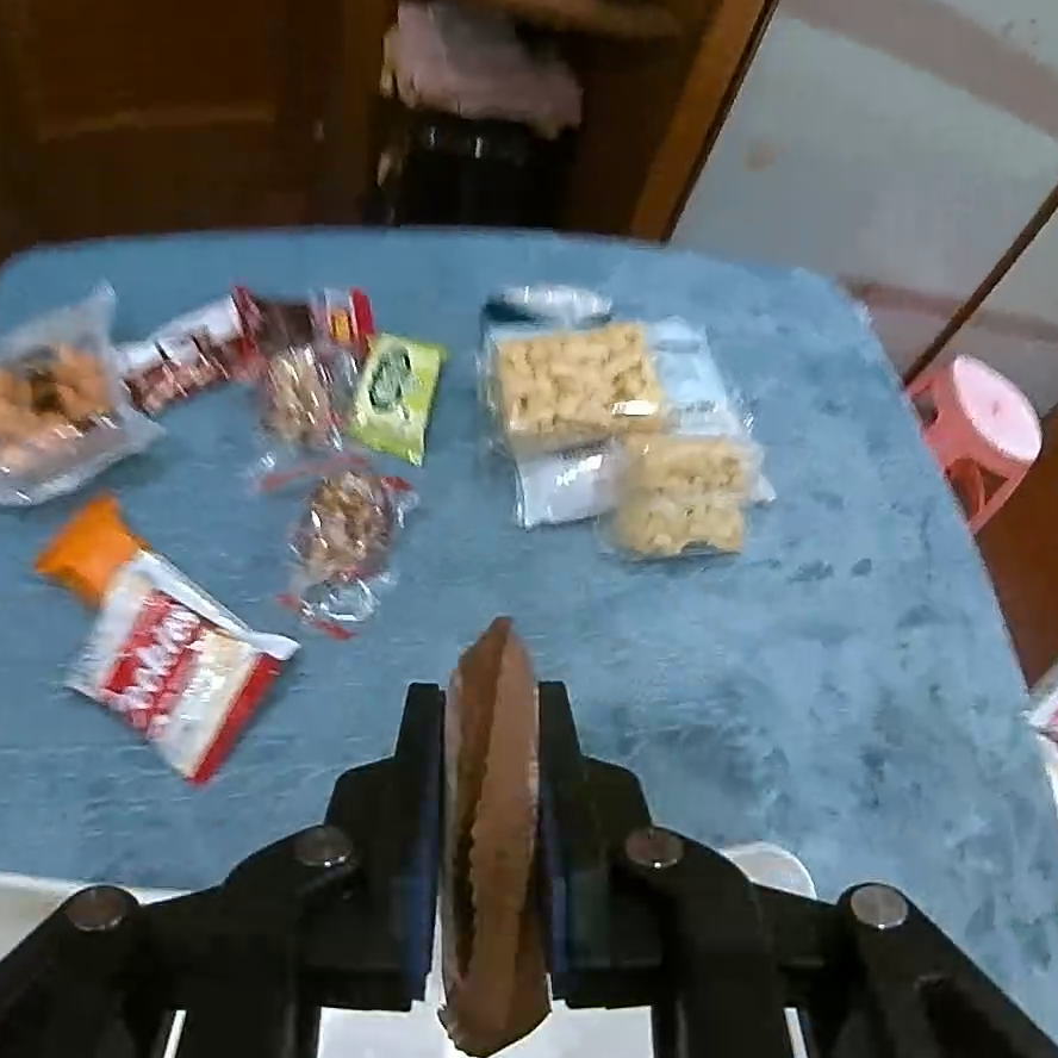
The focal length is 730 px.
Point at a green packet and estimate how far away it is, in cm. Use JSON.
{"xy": [393, 394], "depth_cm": 39.9}
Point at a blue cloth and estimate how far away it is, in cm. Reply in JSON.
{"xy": [823, 695], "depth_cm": 36.9}
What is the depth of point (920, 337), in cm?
127.7
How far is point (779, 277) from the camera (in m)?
0.547
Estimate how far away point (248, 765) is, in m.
0.305
